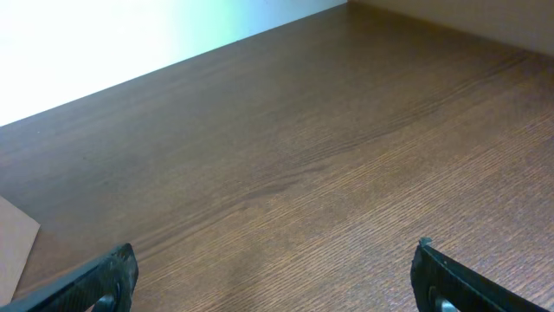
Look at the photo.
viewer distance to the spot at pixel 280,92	43.9 cm
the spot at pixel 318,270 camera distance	23.0 cm
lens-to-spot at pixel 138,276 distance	25.0 cm
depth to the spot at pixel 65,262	27.4 cm
